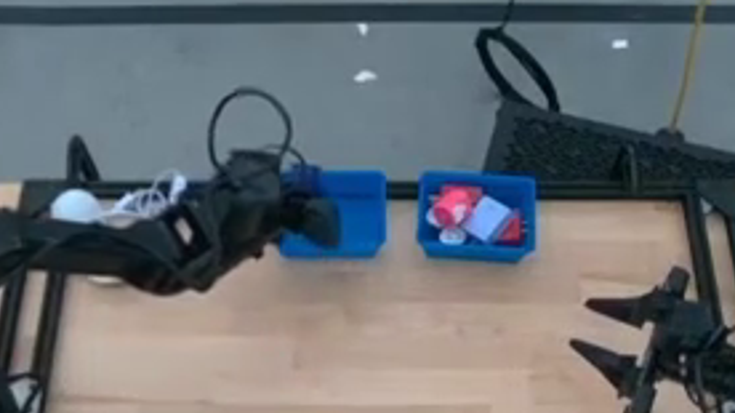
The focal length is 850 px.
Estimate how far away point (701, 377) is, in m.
0.88
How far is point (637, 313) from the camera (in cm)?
92.5
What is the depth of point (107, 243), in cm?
81.4
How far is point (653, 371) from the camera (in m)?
0.89
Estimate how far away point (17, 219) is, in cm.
74.1
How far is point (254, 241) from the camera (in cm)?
95.1
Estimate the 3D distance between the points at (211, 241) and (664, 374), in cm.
49.5
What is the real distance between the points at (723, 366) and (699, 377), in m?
0.03
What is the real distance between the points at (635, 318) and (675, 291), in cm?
5.3
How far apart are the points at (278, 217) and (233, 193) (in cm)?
13.0
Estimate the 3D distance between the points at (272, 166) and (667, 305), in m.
0.46
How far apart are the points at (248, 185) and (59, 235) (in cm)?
19.7
